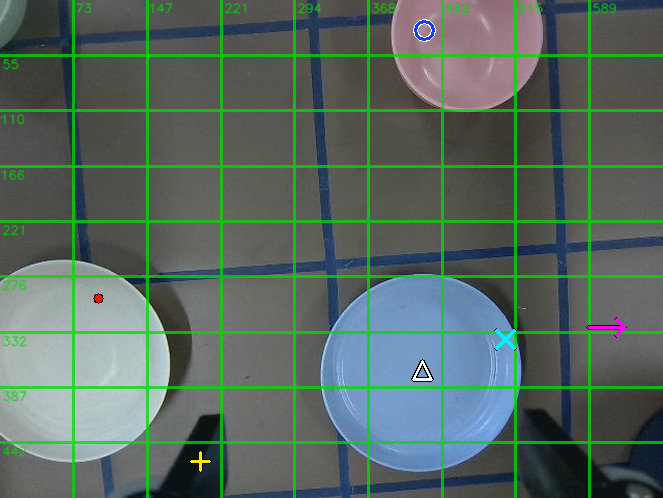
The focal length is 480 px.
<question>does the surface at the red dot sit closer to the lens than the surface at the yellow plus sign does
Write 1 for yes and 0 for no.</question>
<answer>0</answer>
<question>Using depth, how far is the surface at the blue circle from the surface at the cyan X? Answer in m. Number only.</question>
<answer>0.318</answer>
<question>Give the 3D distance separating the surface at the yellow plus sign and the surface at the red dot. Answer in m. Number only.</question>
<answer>0.413</answer>
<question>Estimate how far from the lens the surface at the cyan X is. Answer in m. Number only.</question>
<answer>0.489</answer>
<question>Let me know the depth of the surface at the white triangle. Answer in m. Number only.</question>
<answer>0.499</answer>
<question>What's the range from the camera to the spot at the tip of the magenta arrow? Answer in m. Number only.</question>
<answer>0.502</answer>
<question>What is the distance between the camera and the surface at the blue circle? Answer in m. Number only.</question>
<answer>0.471</answer>
